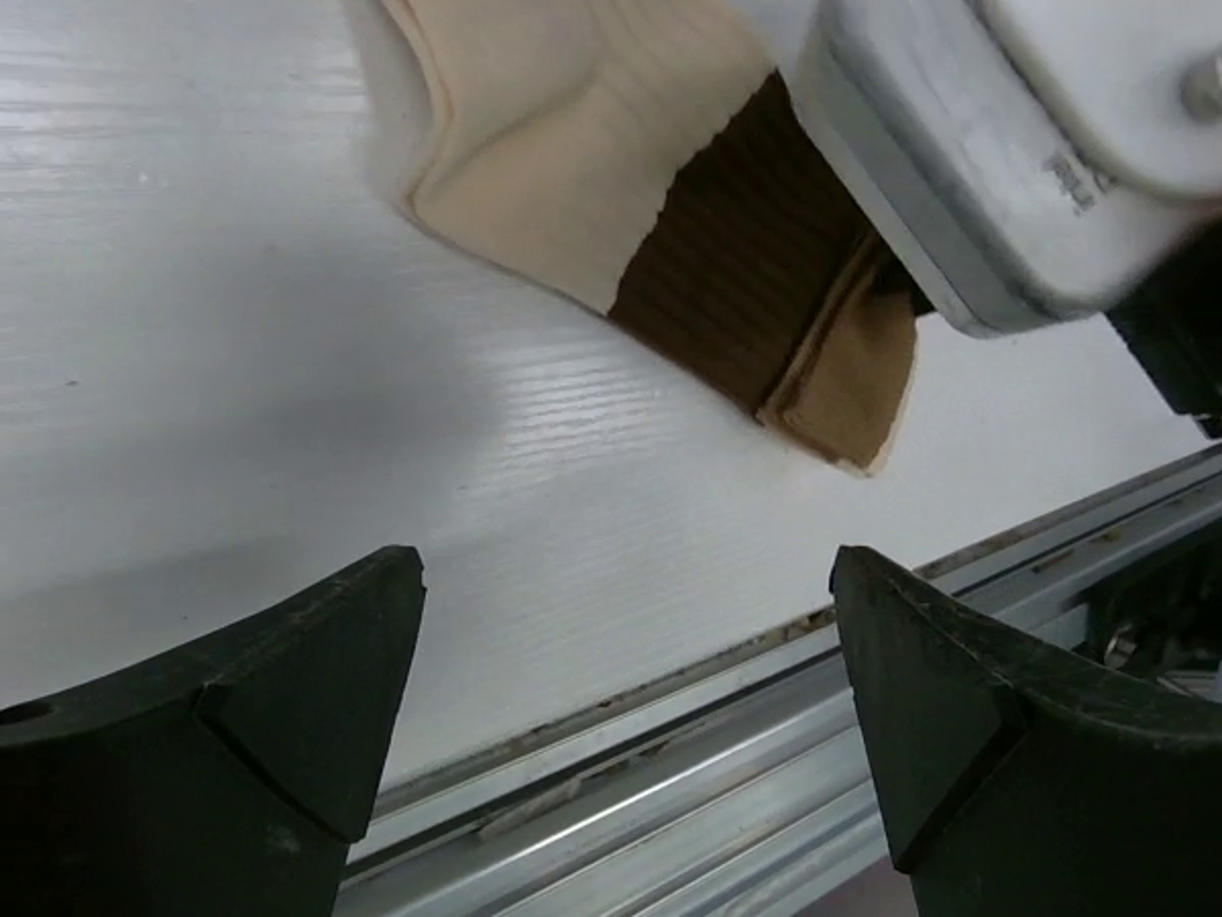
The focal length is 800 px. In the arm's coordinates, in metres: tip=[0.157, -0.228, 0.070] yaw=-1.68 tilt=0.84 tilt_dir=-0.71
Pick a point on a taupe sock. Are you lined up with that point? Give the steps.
Taupe sock: pixel (622, 157)
Spot straight below the gripper: (498, 492)
Gap right in the picture ≈ 0.036 m
Gap up in the picture ≈ 0.082 m
Picture right, in the arm's axes = (cos(yaw), sin(yaw)) = (cos(-1.68), sin(-1.68)) = (-0.109, -0.994)
Picture up, in the arm's axes = (-sin(yaw), cos(yaw)) = (0.994, -0.109)
Move = gap right * picture right + gap up * picture up = 0.036 * (-0.109, -0.994) + 0.082 * (0.994, -0.109) = (0.078, -0.045) m
New position = tip + move = (0.157, -0.228) + (0.078, -0.045) = (0.235, -0.273) m
Distance to move = sqrt(0.078^2 + (-0.045)^2) = 0.090 m
Lined up (within 0.02 m)? 0.090 >= 0.02, so no
